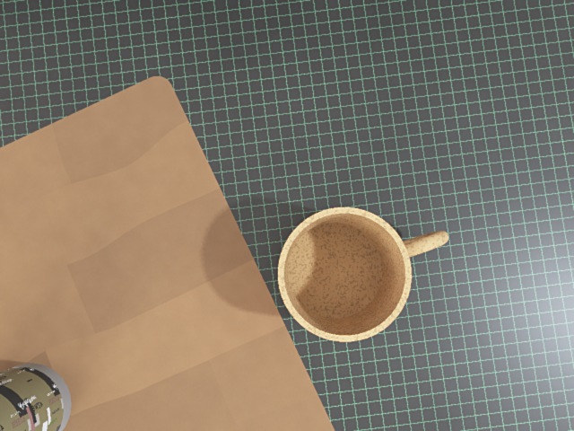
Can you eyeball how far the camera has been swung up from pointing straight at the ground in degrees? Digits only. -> 4
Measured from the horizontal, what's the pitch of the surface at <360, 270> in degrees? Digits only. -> 0
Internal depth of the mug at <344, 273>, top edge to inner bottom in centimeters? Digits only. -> 7.8
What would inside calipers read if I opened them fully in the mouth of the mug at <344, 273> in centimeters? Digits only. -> 8.3
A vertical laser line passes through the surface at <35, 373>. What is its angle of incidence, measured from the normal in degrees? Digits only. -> 90
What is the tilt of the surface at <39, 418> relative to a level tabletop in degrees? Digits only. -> 90
